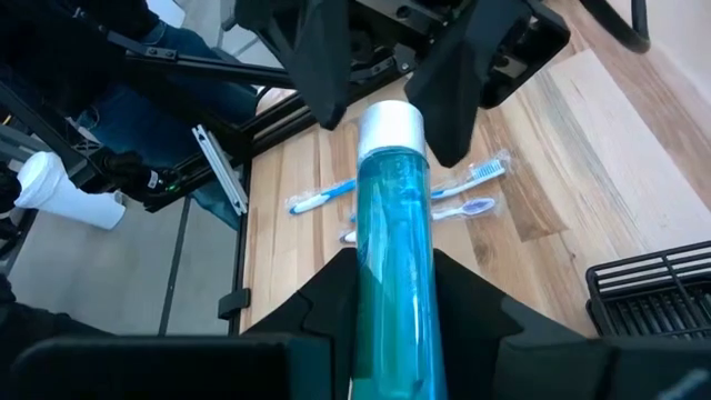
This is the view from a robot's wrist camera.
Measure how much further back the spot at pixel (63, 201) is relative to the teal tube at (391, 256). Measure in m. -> 2.403 m.
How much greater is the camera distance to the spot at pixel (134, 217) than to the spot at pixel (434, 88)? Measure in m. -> 2.473 m.
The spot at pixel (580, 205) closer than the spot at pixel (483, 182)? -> Yes.
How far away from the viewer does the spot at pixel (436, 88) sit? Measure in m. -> 0.143 m.
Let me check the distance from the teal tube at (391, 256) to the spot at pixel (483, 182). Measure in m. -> 0.317 m.
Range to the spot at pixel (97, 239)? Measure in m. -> 2.778 m.
